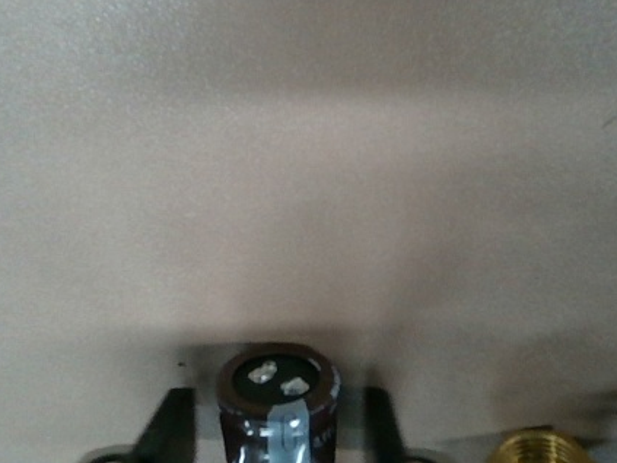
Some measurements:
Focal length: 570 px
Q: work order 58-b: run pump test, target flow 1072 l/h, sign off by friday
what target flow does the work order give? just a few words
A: 1072 l/h
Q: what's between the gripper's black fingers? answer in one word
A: capacitor
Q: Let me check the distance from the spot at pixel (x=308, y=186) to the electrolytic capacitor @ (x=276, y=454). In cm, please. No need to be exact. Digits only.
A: 6
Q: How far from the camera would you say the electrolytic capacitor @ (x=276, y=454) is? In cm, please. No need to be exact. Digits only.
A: 13
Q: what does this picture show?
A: a dark cylindrical capacitor sits between two black gripper fingers at the bottom of the view, with a brass-coloured ribbed part off to the right and a plain greyish-beige surface behind.
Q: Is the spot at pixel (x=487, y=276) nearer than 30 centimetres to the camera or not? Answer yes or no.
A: yes
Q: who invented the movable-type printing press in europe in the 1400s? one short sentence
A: johannes gutenberg invented it in germany.
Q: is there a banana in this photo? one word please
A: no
